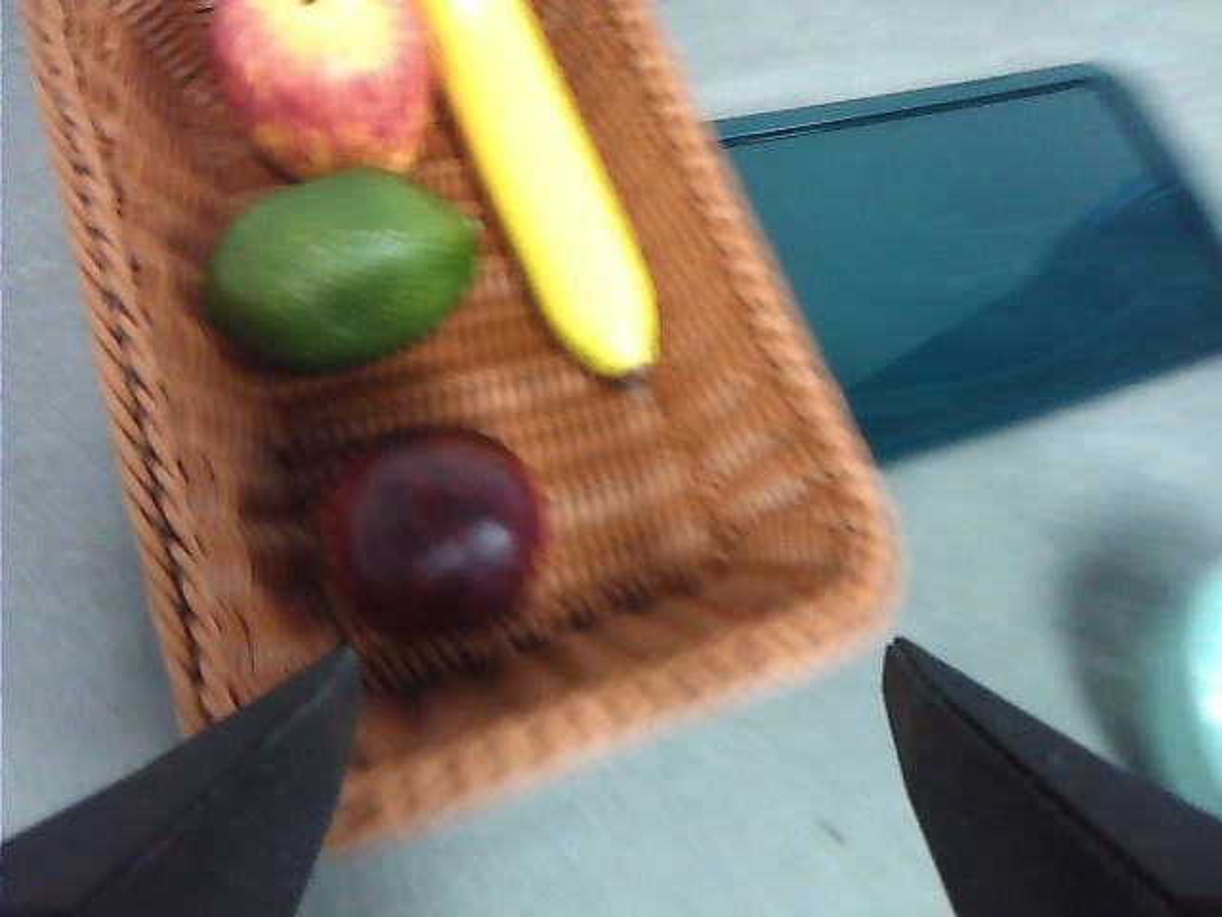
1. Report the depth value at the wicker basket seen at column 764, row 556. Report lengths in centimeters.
28.0 centimeters
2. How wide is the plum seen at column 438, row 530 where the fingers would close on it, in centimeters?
5.9 centimeters
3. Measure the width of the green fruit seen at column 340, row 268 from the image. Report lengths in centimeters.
5.4 centimeters
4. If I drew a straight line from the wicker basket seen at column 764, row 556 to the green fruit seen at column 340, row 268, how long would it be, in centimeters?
15.7 centimeters
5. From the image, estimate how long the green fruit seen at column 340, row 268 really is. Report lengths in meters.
0.085 meters
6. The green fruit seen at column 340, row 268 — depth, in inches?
9.9 inches
